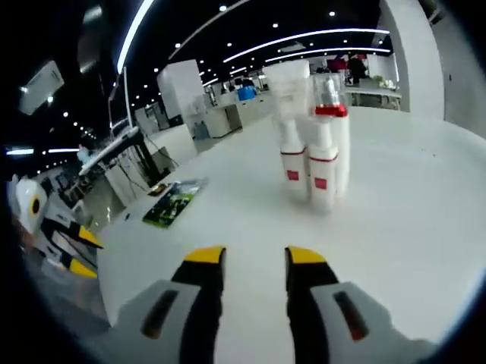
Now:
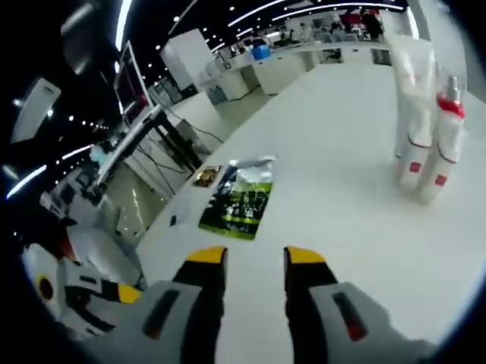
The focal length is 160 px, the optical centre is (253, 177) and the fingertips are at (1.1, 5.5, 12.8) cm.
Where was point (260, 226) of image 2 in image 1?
[175, 221]
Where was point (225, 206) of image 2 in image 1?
[162, 208]
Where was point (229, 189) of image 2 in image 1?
[168, 198]
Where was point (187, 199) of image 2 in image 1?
[141, 203]
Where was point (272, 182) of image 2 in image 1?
[195, 194]
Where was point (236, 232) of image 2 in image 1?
[162, 224]
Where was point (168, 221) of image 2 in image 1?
[124, 217]
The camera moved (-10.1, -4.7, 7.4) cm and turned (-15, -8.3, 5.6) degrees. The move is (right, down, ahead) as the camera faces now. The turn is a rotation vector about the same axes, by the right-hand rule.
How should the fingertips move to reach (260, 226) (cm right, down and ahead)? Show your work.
In image 1: (175, 221)
Lens distortion: too large to triangulate
Depth by eye ≈ 20.7 cm
Right of the camera ≈ 0.9 cm
Down from the camera ≈ 6.5 cm
Offset = (right, down, depth) - fingertips = (0.9, 6.5, 20.7) - (1.1, 5.5, 12.8) = (-0.2, 1.0, 7.9) cm
Would closing now pinch that exact spot? no
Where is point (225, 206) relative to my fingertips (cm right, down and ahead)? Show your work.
In image 1: (162, 208)
Lens distortion: too large to triangulate
Depth by eye ≈ 25.9 cm
Right of the camera ≈ -4.8 cm
Down from the camera ≈ 4.8 cm
Offset = (right, down, depth) - fingertips = (-4.8, 4.8, 25.9) - (1.1, 5.5, 12.8) = (-5.9, -0.7, 13.1) cm
Would closing now pinch that exact spot? no
